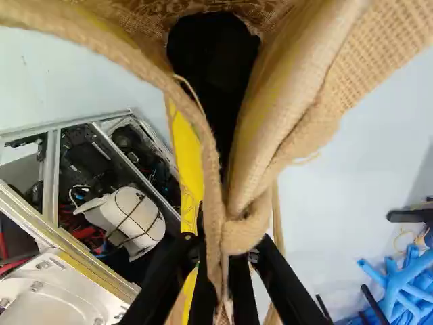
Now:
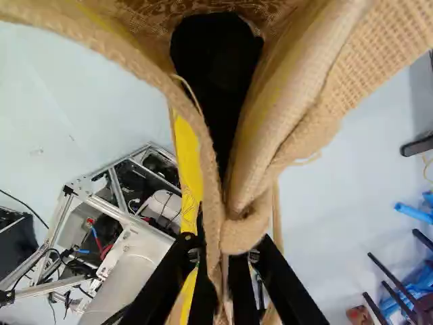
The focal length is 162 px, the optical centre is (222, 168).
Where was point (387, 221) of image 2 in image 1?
[346, 271]
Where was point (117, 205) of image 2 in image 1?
[40, 206]
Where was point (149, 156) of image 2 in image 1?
[126, 126]
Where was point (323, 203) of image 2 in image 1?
[300, 240]
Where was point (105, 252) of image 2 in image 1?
[4, 270]
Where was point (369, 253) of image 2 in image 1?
[317, 295]
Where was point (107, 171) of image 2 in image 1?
[44, 135]
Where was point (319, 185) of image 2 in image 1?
[304, 222]
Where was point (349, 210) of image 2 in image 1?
[319, 254]
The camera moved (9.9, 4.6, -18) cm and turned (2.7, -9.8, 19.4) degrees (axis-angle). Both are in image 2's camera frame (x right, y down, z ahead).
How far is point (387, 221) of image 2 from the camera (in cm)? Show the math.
Match in image 1: (346, 271)
Lens distortion: too large to triangulate
Depth ≈ 105.9 cm
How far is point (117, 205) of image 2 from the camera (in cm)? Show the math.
Match in image 1: (40, 206)
Lens distortion: too large to triangulate
Depth ≈ 44.9 cm
